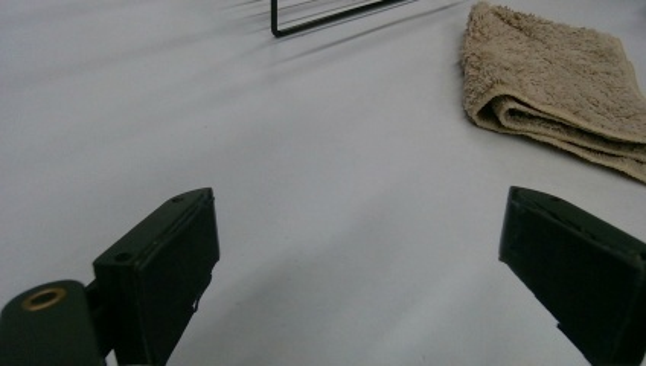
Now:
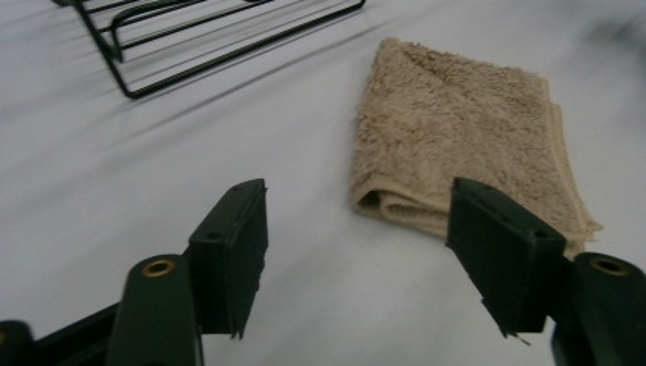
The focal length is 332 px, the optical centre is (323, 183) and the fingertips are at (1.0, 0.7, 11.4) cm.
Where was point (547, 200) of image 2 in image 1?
[639, 117]
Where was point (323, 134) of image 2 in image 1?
[432, 71]
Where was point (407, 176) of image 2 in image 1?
[519, 91]
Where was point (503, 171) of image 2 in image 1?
[594, 98]
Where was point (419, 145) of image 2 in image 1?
[522, 74]
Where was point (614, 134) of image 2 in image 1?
out of view
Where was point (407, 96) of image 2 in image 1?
[502, 44]
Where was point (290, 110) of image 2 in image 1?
[401, 54]
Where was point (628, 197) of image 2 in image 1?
out of view
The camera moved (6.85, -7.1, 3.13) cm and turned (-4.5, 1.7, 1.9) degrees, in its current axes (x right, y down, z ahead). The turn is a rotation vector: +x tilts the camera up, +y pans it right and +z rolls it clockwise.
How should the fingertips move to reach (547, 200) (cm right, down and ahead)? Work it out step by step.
Same point in image 1: (639, 117)
Lens distortion: small
With the camera's turn undone = (639, 117) rotated by (4.5, -1.7, -1.9) degrees = (624, 81)
Shift in y = 81 - 200 = -119 px
Pixels from centre = 81 - 183 = -102 px
Depth = (focal length * move down - pixels from centre * move ahead) / shift = (332 * (-7.1) - (-102) * 3.13) / (-119) = (-2357.2 - (-319.26)) / (-119) = -2037.94 / (-119) = 17.1 cm
Right of the camera ≈ 11.7 cm
Down from the camera ≈ 0.9 cm
From the fingertips = (right, down, depth) - fingertips = (11.7, 0.9, 17.1) - (1.0, 0.7, 11.4) = (10.7, 0.2, 5.7) cm
Between the fingers? no
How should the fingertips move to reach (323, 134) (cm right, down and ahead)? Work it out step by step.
Same point in image 1: (432, 71)
Lens distortion: small
With the camera's turn undone = (432, 71) rotated by (4.5, -1.7, -1.9) degrees = (420, 39)
Shift in x = 420 - 323 = 97 px
Pixels from centre = 420 - 323 = 97 px
Depth = (focal length * move right - pixels from centre * move ahead) / shift = (332 * 6.85 - 97 * 3.13) / 97 = (2274.2 - 303.61) / 97 = 1970.59 / 97 = 20.3 cm
Right of the camera = (x - centre x) * depth / focal length = (323 - 323) * 20.3 / 332 = 0.0 cm
Down from the camera = (y - centre y) * depth / focal length = (134 - 183) * 20.3 / 332 = -3.0 cm
From the fingertips = (right, down, depth) - fingertips = (0.0, -3.0, 20.3) - (1.0, 0.7, 11.4) = (-1.0, -3.7, 8.9) cm
Between the fingers? no
